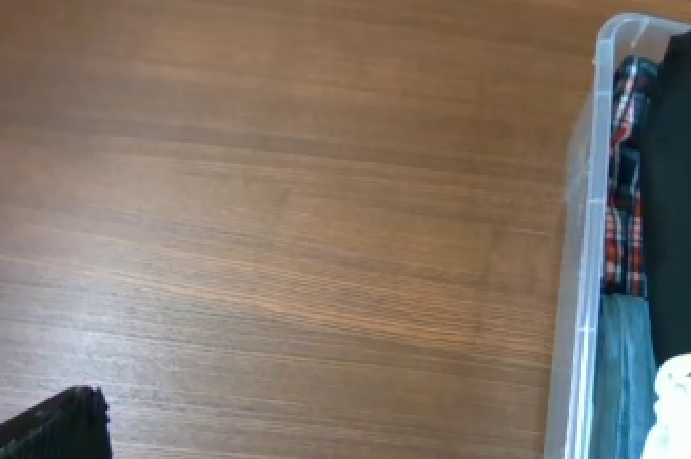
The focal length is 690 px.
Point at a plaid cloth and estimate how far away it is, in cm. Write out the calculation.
Location: (637, 72)
Edge pixels: (623, 292), (636, 57)
Span in pixels = √((636 - 623)² + (292 - 57)²) = 235 px
Real span ≈ 16.6 cm
Depth = focal length × real span / span in pixels = 690 × 16.6 / 235 = 48.7 cm
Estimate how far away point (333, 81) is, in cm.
58.5
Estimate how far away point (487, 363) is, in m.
0.50
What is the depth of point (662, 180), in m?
0.45
